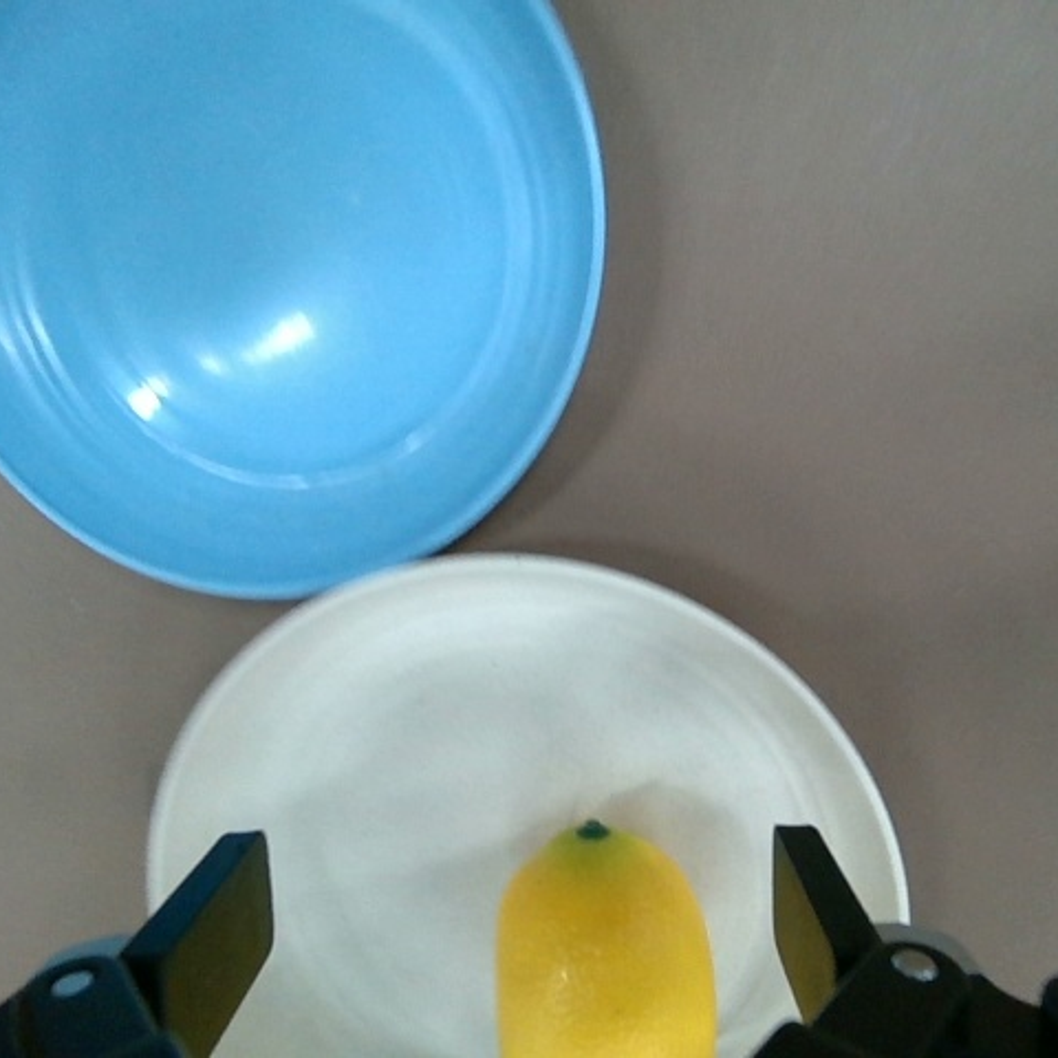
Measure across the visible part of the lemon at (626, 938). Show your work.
True size ≈ 5.4 cm
Opposite edges: (497, 938), (708, 938)
Apparent size = 708 - 497 = 211 px
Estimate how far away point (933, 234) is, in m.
0.23
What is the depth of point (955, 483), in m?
0.24
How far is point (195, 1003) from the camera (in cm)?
11.9
